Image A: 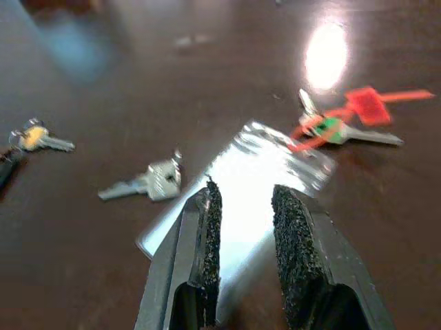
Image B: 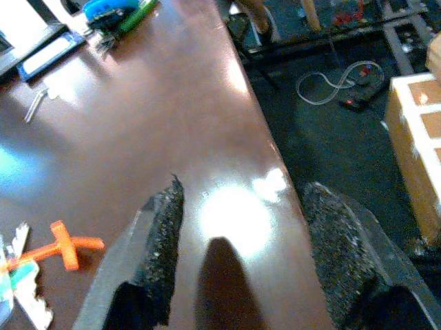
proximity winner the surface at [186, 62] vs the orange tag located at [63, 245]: the orange tag located at [63, 245]
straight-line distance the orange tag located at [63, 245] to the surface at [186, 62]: 0.169 m
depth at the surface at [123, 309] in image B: 0.063 m
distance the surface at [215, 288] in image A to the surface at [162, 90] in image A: 0.158 m
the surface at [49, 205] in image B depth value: 0.195 m
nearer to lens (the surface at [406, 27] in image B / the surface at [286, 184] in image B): the surface at [286, 184] in image B
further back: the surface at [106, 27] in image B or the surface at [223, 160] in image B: the surface at [106, 27] in image B
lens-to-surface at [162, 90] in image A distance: 0.198 m
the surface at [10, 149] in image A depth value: 0.184 m
